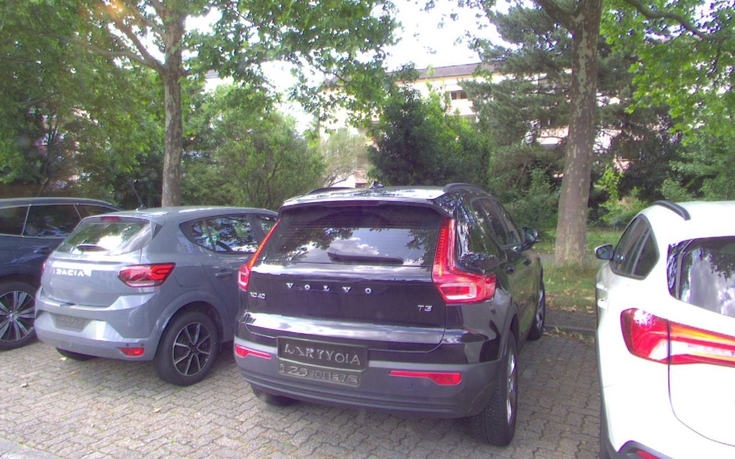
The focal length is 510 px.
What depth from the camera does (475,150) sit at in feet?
52.9

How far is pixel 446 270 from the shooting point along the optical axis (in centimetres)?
288

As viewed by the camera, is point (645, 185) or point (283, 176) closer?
point (283, 176)

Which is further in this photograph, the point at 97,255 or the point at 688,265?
the point at 97,255

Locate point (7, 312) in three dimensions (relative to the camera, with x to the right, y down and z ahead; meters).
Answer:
(-3.98, 0.89, 5.41)

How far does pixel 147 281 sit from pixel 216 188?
30.7 metres

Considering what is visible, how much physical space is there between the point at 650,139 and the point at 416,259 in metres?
27.9

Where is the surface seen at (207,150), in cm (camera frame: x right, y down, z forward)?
(-1269, -601, 3944)

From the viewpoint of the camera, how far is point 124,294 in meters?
3.99

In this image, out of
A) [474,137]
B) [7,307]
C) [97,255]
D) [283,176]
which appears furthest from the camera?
[283,176]

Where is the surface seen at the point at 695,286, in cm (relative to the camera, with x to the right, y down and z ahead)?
(140, 23, 227)

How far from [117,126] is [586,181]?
20.9 m

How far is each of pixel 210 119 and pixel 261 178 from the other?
17770 millimetres

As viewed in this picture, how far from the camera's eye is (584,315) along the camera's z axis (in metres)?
6.64

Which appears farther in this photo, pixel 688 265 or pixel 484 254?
pixel 484 254

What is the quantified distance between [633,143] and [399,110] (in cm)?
1952

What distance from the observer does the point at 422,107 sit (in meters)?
15.5

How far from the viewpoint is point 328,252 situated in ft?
9.80

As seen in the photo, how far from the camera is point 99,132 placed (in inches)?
919

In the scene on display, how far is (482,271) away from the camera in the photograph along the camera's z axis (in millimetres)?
2892

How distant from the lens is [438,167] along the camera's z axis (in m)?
15.5

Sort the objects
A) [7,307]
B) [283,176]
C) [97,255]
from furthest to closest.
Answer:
[283,176] > [7,307] > [97,255]

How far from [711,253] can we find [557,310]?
489 cm
